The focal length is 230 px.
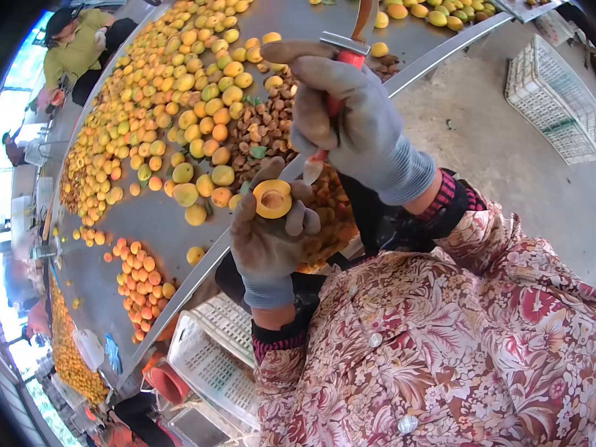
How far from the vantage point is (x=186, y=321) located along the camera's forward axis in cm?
70.7

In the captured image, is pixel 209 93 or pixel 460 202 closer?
pixel 460 202

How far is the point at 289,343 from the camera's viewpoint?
265 mm

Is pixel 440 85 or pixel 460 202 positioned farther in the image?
pixel 440 85

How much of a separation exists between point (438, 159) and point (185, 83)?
816mm

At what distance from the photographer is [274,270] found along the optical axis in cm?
25.3

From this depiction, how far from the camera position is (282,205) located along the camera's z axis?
0.243 m

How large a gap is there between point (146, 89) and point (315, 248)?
0.645 m

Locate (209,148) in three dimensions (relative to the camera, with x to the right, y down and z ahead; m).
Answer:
(-0.179, -0.152, 0.423)

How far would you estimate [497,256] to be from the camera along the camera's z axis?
0.529 ft

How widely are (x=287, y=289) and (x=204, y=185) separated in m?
0.278

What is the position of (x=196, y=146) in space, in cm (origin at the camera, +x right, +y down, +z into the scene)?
(-21.3, -16.2, 42.7)

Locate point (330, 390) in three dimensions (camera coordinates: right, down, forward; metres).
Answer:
(0.027, 0.155, 0.170)

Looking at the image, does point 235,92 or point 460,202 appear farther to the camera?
point 235,92

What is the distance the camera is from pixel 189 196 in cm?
41.5

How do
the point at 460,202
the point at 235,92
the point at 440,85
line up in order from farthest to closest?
1. the point at 440,85
2. the point at 235,92
3. the point at 460,202

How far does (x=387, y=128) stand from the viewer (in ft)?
0.432

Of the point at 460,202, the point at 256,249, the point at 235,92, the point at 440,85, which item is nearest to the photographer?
the point at 460,202

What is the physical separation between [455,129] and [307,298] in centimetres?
79.4

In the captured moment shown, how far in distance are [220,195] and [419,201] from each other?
335 millimetres

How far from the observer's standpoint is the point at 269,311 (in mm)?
262

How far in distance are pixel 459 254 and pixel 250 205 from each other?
22.4 cm

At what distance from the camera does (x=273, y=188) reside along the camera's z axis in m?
0.243
